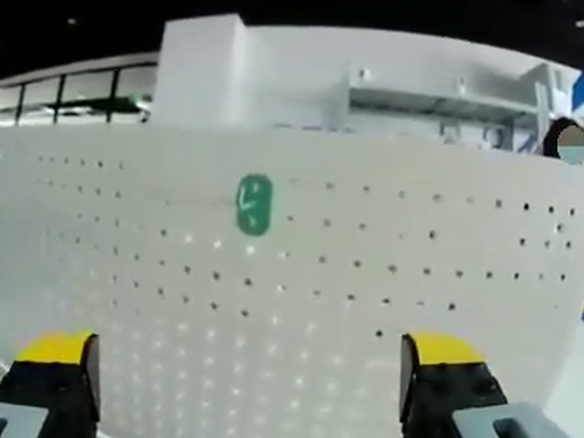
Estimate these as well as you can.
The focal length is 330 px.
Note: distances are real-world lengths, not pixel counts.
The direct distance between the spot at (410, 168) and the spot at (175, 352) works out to 24.2 cm.
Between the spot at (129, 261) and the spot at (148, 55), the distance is 364.1 cm.
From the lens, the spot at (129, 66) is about 320.9 cm away.
